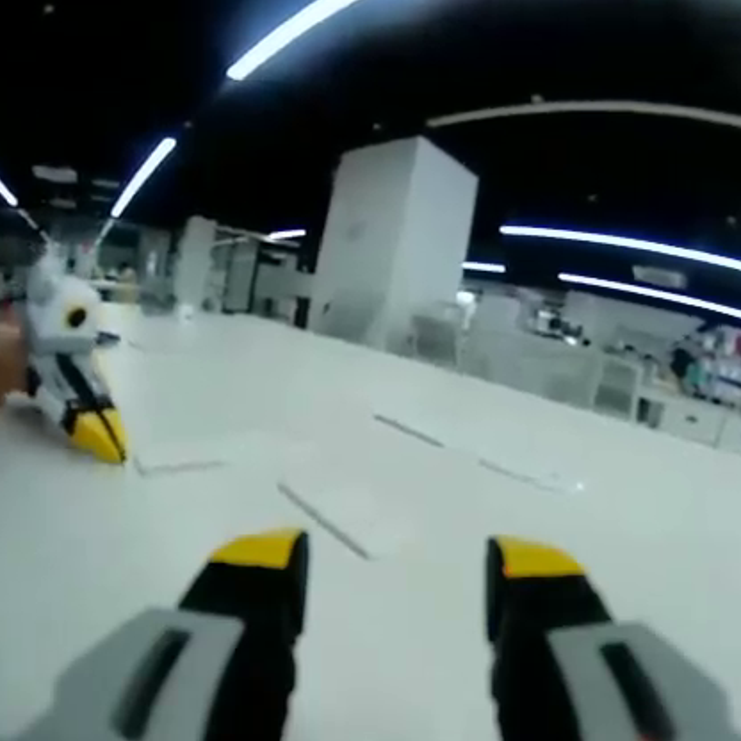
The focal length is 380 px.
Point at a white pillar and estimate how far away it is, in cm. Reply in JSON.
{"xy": [399, 219], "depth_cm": 302.7}
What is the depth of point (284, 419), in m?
0.416
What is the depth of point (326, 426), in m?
0.424
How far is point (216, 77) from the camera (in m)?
2.326
